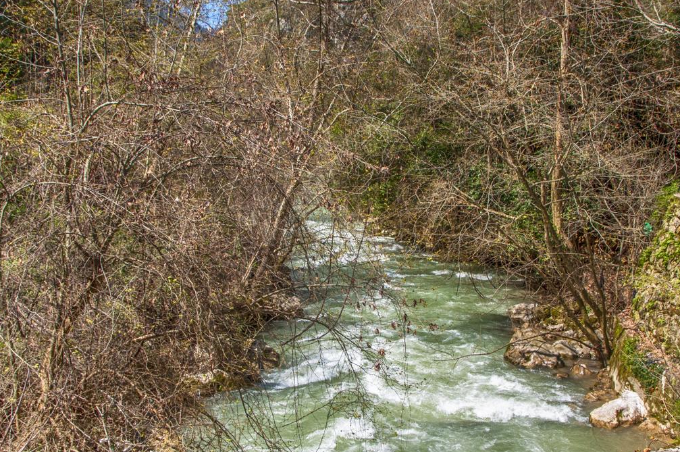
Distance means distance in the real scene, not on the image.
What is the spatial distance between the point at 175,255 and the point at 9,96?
5.51m

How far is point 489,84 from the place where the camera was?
37.1 ft

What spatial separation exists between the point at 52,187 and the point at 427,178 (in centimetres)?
918

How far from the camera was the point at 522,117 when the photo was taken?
965 cm

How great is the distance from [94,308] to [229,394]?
2158 mm

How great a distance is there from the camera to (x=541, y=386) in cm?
967

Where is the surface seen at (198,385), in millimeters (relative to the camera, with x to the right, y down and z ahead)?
(-1297, 1474, 5802)

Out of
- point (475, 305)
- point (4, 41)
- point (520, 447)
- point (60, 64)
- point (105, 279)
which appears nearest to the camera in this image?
point (105, 279)

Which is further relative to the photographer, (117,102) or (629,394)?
(629,394)

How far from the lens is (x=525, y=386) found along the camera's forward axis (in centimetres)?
966

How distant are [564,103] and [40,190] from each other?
29.9 ft

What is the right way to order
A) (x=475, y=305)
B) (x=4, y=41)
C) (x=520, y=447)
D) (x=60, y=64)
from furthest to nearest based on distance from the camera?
(x=475, y=305) → (x=4, y=41) → (x=520, y=447) → (x=60, y=64)

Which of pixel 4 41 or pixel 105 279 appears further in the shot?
pixel 4 41

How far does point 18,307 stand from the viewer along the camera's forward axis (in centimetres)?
481

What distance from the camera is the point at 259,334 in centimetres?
632

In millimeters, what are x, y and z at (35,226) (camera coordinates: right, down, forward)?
(-2393, 14, 5133)

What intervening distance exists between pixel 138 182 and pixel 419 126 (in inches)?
439

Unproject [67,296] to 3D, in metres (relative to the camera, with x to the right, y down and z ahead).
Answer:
(-2.18, 0.57, 5.19)

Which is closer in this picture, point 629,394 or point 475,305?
point 629,394

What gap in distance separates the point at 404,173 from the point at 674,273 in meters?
5.87

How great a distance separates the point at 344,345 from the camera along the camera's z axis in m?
6.33

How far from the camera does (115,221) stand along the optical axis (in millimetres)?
5073

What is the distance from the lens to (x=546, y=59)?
44.0 ft
